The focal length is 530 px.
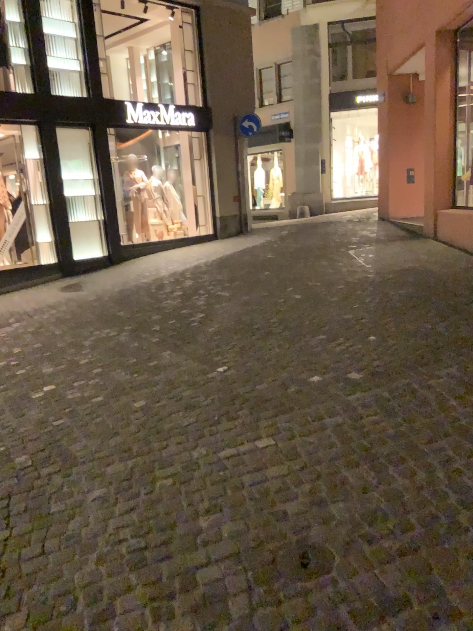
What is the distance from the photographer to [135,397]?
12.4 ft

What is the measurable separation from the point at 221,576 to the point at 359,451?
3.29ft

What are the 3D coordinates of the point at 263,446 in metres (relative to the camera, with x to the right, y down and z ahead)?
(0.15, 0.73, 2.80)

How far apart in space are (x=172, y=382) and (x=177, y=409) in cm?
52

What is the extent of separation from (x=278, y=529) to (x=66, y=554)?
880mm

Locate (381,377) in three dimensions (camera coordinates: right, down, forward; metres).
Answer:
(0.95, 0.45, 3.42)

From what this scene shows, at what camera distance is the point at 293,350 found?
4.17 meters

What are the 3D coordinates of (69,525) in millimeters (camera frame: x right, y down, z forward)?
(-750, 975, 2367)

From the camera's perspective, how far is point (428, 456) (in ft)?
8.05

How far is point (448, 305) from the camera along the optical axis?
459 cm

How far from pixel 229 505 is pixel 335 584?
0.66 meters

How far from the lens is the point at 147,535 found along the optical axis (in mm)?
2205

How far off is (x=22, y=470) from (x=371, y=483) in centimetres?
193

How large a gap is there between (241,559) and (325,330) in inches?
107

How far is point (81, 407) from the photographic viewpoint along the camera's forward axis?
3773mm

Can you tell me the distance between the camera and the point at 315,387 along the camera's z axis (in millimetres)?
3445

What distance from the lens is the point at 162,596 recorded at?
1.84 meters

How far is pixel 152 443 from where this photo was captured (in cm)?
304

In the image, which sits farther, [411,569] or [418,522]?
[418,522]
